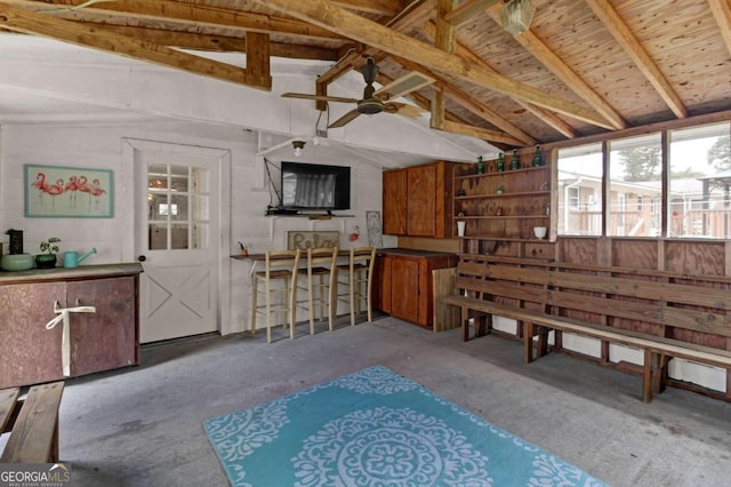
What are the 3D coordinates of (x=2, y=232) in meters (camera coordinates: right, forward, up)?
(-3.23, 3.32, 0.10)

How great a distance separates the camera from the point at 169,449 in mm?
2287

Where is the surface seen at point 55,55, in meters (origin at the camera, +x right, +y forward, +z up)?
(-2.10, 2.53, 1.28)

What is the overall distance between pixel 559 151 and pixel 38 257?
210 inches

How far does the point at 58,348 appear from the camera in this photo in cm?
306

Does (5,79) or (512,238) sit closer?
(5,79)

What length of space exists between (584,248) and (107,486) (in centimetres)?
443

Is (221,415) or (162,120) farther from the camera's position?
(162,120)

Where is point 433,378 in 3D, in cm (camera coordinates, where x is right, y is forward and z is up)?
(61, 334, -121)

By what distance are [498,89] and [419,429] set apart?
2443 mm

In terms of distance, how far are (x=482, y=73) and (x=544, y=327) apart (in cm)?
259

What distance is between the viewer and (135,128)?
155 inches

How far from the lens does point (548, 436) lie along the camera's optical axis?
96.2 inches

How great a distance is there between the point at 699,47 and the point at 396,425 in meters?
3.39

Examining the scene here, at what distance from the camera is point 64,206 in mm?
3602

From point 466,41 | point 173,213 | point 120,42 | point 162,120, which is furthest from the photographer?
point 173,213

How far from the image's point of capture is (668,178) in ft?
11.3

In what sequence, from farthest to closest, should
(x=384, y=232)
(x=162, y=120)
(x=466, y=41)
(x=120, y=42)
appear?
(x=384, y=232) > (x=162, y=120) > (x=466, y=41) > (x=120, y=42)

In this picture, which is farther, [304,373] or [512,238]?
[512,238]

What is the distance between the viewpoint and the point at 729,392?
2.94 m

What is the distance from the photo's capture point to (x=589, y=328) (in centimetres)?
339

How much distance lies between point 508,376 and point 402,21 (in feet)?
10.2

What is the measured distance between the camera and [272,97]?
11.7 ft
